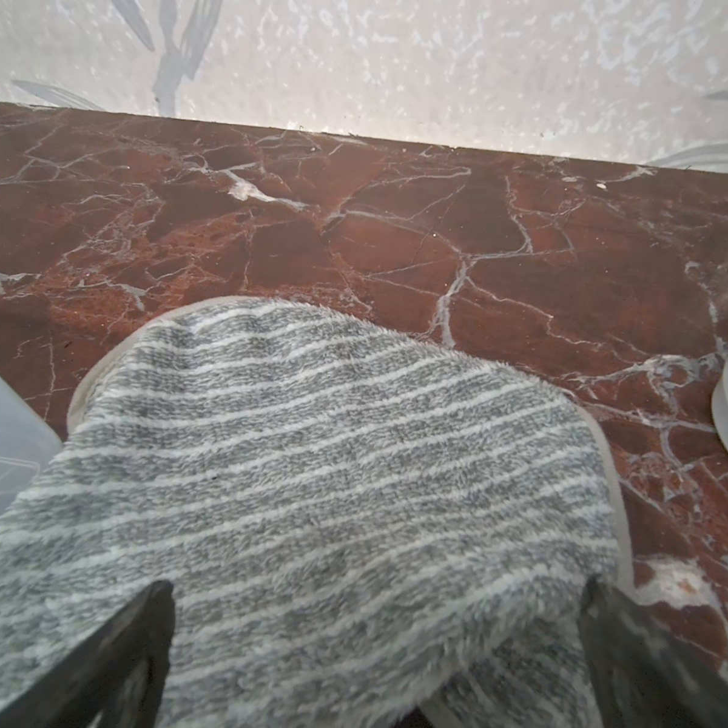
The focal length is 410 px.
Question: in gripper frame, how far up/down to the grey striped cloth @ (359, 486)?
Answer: down: 3.0 cm

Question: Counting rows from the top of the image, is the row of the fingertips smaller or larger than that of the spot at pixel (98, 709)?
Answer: smaller

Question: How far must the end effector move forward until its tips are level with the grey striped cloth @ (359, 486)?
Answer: roughly 6.9 cm

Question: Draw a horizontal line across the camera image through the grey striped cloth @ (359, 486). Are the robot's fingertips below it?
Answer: yes

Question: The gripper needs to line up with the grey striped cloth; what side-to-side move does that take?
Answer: left: 0.8 cm

